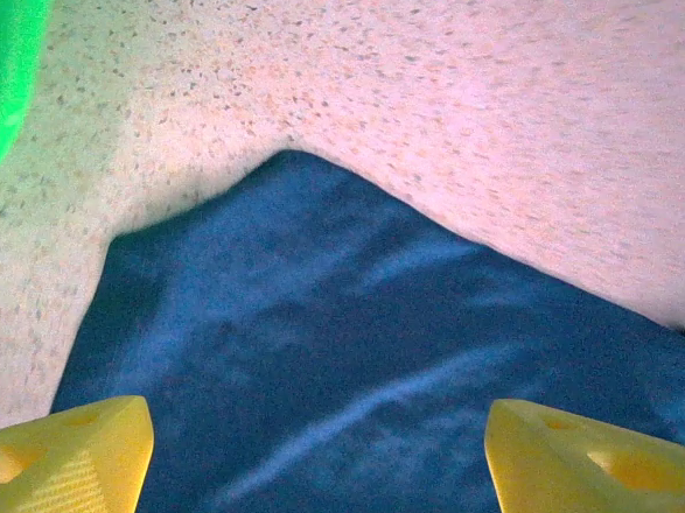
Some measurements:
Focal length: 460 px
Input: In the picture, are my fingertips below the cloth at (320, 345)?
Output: yes
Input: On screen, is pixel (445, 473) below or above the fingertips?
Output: below
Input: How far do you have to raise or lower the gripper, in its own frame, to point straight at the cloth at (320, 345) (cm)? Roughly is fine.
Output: down: 9 centimeters
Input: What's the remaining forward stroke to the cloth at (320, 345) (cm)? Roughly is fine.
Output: 14 centimeters
